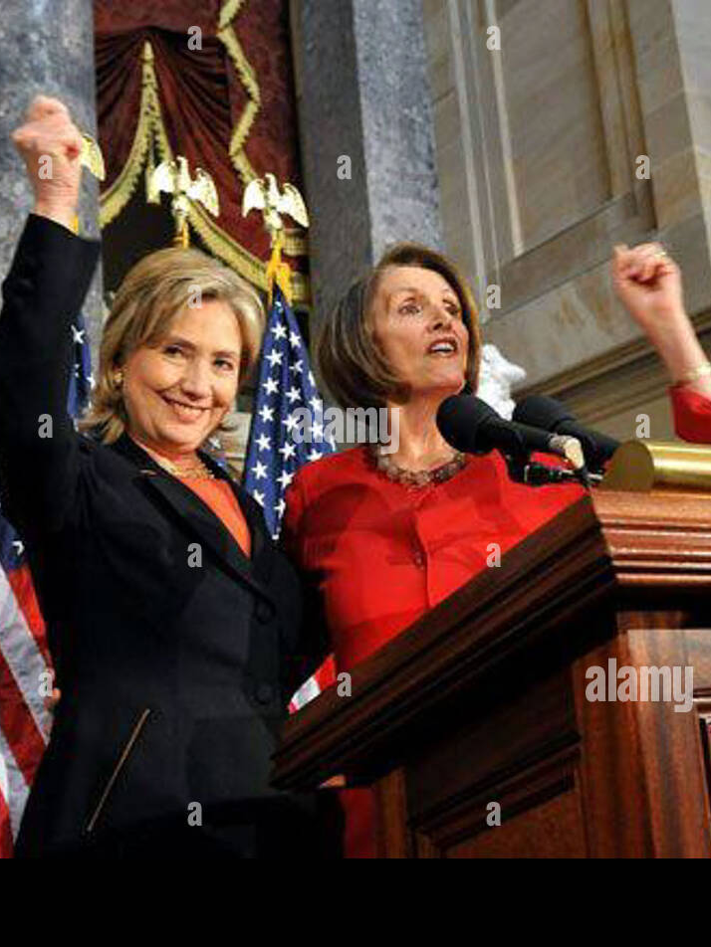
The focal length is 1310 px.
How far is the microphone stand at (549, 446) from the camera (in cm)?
107.7
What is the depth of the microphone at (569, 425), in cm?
115.2
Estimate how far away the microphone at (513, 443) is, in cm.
114.6
